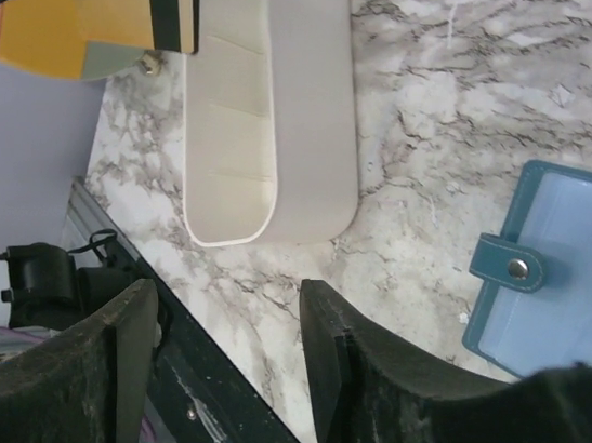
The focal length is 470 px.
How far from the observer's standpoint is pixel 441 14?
0.950 feet

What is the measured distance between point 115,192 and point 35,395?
613 mm

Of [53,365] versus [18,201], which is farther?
[18,201]

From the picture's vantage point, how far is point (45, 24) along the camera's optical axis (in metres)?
0.45

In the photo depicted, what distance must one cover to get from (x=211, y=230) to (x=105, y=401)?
0.26m

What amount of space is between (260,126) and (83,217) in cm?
43.7

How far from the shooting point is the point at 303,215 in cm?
28.5

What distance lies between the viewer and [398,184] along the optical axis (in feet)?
0.99

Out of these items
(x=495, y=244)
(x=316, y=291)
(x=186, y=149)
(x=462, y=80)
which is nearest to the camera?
(x=316, y=291)

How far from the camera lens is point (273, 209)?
0.27 meters

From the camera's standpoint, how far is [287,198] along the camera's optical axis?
0.888 feet

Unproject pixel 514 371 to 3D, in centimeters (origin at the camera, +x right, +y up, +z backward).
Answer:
(10.5, -7.3, -23.6)

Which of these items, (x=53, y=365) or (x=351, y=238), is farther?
(x=351, y=238)

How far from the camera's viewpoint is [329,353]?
94mm

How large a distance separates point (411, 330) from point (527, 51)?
6.49 inches

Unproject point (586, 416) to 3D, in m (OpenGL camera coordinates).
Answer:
(0.020, -0.013, -0.034)

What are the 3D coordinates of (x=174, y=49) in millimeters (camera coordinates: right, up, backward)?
(-53, 76, -202)

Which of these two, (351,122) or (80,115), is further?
(80,115)

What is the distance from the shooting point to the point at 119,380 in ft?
0.30

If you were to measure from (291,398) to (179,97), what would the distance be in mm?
339

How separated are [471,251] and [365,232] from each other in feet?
0.24

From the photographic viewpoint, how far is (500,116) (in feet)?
0.85

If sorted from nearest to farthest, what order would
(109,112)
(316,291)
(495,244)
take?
(316,291)
(495,244)
(109,112)
